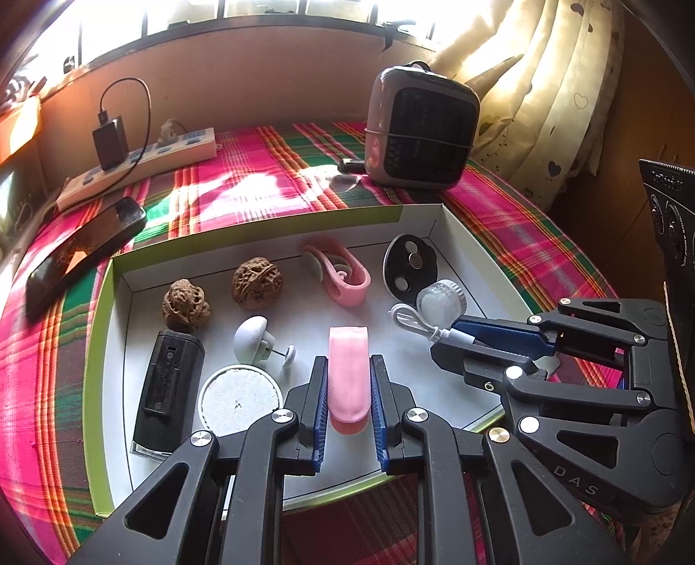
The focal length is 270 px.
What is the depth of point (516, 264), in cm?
22.2
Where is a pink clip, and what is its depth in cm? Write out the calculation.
Position in the image: (348, 285)
Edge pixels: (321, 280), (356, 258)
Size in pixels = sqrt((356 - 321)^2 + (280 - 258)^2) = 41 px
Actual size: about 2.5 cm
Depth = focal length * actual size / size in pixels = 270 * 2.5 / 41 = 16.5 cm
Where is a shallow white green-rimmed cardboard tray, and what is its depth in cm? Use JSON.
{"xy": [126, 326], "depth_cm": 12.7}
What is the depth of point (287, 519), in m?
0.087
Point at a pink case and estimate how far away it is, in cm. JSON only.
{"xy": [348, 346], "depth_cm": 11.4}
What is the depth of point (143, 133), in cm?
29.9
